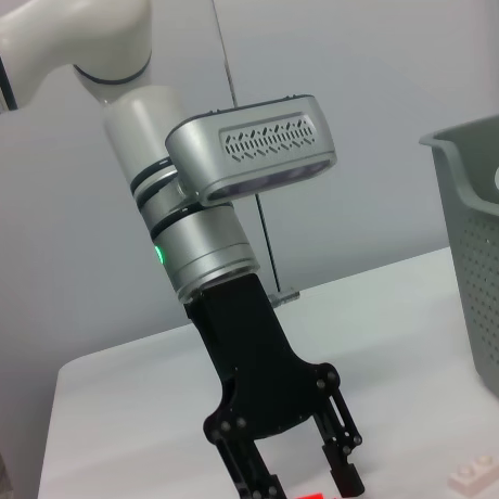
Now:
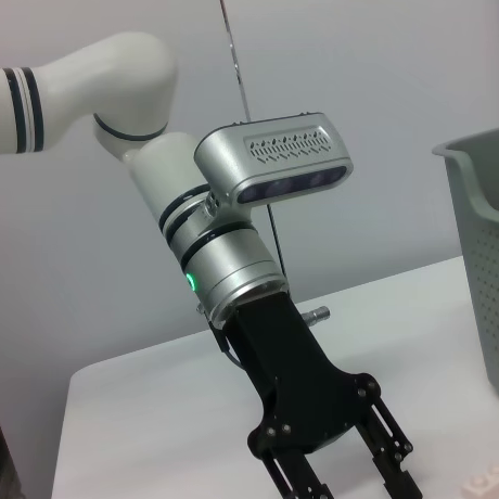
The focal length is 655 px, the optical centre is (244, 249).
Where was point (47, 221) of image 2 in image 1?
[33, 214]
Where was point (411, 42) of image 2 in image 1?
[399, 32]
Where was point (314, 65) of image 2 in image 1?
[301, 55]
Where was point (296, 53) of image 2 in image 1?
[284, 43]
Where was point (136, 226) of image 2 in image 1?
[123, 218]
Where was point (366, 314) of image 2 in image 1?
[355, 305]
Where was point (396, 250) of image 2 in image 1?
[385, 240]
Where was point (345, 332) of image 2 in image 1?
[334, 323]
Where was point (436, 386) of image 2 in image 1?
[424, 377]
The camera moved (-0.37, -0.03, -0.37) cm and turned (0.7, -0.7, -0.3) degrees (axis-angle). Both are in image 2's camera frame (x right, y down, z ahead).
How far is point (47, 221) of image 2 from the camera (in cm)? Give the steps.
Match in image 1: (33, 214)
Lens distortion: small
Without the rotation = (33, 214) rotated by (-0.7, 0.7, 0.3) degrees = (42, 221)
Disparity in x = 42 − 47 = -5 px, too small to triangulate
Depth by eye ≈ 78.2 cm
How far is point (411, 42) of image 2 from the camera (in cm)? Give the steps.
Match in image 1: (399, 32)
Lens distortion: small
Without the rotation = (399, 32) rotated by (-0.7, 0.7, 0.3) degrees = (408, 41)
Disparity in x = 408 − 411 = -3 px, too small to triangulate
Depth by eye ≈ 80.6 cm
